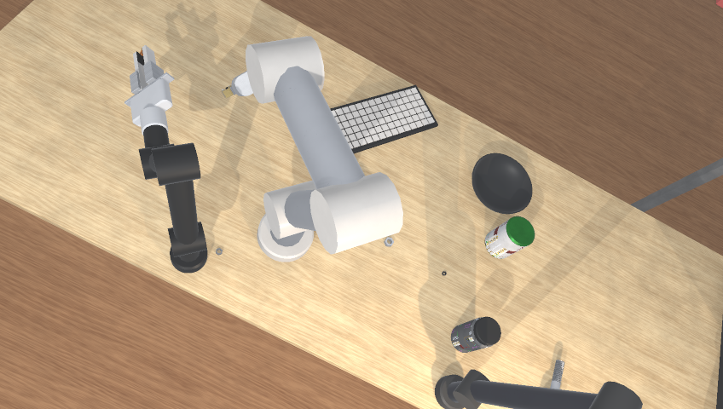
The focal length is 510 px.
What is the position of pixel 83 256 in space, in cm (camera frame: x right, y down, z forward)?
(-88.2, 16.3, 161.6)

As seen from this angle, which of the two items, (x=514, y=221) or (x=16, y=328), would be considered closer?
(x=514, y=221)

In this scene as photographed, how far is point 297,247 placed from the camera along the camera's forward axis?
1.09 meters

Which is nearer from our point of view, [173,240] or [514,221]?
[173,240]

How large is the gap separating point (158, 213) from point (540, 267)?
0.91 metres

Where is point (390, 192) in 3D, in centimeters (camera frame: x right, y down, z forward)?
(4.0, -1.7, 68.6)

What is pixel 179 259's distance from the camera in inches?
39.89

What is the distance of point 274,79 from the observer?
0.77 metres

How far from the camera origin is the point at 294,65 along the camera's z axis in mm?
779

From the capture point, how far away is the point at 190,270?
3.351 feet

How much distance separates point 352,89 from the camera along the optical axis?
1.33 metres

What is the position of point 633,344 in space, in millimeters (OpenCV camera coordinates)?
(676, 349, 1269)

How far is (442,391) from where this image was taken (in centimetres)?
105.8

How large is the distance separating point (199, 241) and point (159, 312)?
31.84 inches

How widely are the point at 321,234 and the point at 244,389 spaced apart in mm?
1083

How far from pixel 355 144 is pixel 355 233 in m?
0.61

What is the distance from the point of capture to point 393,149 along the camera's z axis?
4.242 feet

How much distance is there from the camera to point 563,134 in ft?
7.82

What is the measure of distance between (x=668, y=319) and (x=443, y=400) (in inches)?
27.35

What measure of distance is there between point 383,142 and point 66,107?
2.353 ft

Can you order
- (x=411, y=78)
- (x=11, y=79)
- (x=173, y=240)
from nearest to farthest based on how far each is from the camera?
1. (x=173, y=240)
2. (x=11, y=79)
3. (x=411, y=78)

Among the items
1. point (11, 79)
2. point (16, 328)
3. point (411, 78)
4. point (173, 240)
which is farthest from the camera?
point (411, 78)
